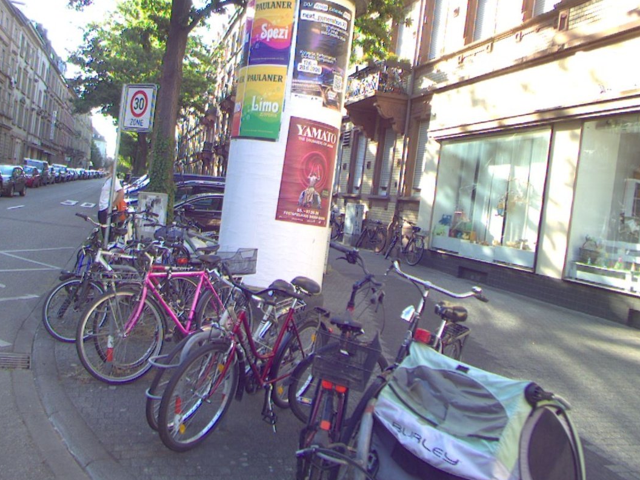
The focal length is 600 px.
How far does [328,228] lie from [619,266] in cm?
531

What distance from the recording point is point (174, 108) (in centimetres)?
1237

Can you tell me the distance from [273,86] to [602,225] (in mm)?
6963

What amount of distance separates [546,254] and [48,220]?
14655mm

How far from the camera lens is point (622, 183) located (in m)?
11.1

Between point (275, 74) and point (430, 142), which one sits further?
point (430, 142)

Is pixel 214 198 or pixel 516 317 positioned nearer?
pixel 516 317

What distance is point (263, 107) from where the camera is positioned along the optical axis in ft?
23.3

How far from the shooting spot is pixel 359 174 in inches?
848

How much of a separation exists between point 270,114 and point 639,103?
5894 mm

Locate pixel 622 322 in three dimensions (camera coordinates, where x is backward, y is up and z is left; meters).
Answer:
(-9.62, -1.20, -4.58)

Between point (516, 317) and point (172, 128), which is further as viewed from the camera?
point (172, 128)

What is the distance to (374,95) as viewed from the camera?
17272 mm

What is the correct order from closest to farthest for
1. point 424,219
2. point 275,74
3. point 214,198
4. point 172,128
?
1. point 275,74
2. point 172,128
3. point 214,198
4. point 424,219

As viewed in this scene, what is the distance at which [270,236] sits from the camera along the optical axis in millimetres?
7122

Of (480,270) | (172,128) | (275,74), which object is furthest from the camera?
(480,270)

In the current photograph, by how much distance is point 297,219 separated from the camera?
7157 mm

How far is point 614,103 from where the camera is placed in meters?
9.84

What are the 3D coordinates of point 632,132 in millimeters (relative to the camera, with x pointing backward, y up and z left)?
(-10600, 1782, -5288)

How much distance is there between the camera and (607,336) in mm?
8626

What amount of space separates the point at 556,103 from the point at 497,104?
1.88m

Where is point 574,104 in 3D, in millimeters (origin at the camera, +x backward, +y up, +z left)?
(-11037, 2353, -4517)

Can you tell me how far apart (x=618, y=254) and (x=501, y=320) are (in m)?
3.45
